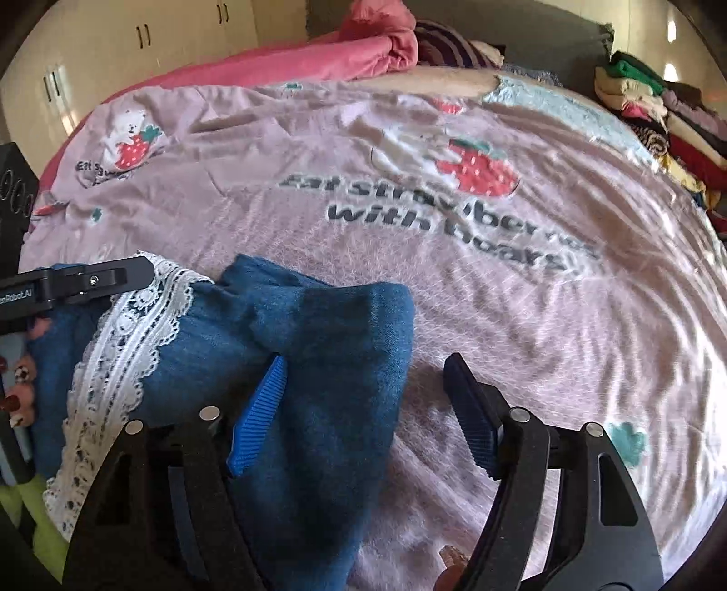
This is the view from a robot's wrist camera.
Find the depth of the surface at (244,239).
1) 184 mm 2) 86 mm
1) 184 mm

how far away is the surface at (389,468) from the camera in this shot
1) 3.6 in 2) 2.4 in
1) 3.6 in

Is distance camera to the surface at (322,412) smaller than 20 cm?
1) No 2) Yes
2) Yes

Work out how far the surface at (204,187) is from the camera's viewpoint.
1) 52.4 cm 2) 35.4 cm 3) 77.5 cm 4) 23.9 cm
4) 23.9 cm

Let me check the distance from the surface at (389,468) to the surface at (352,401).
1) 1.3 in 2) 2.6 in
1) 1.3 in

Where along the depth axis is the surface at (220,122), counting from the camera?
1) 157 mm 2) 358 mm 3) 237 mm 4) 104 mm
2) 358 mm

